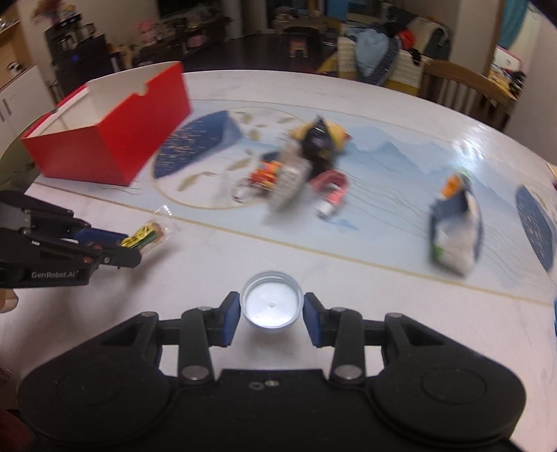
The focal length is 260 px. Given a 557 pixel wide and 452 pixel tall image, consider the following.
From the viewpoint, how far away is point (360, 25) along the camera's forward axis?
2.808 meters

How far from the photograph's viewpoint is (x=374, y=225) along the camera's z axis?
26.9 centimetres

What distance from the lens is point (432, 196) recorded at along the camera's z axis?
29.2 centimetres

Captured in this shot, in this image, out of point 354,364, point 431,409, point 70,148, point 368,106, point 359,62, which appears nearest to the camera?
point 431,409

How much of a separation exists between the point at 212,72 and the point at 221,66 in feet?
8.619

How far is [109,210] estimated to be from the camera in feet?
0.985

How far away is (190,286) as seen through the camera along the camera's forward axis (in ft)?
0.775

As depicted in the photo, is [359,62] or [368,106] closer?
[368,106]

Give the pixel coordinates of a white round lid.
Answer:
(272, 306)

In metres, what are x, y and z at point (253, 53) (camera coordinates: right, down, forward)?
(-0.273, -2.505, 2.866)

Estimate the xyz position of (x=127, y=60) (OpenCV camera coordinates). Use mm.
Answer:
(-1498, -1830, 1885)

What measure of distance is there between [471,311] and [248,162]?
32.5cm

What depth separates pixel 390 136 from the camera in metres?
0.368

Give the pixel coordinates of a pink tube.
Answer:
(331, 190)

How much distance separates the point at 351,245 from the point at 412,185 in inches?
5.44

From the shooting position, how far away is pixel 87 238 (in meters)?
0.189

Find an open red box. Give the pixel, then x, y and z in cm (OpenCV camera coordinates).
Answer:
(108,139), at (-20.8, -12.4, 26.2)

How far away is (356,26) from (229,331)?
2.473m

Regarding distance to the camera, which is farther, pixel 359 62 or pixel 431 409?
pixel 359 62

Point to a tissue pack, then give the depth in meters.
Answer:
[456, 229], 0.201 meters

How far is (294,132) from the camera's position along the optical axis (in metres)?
0.311
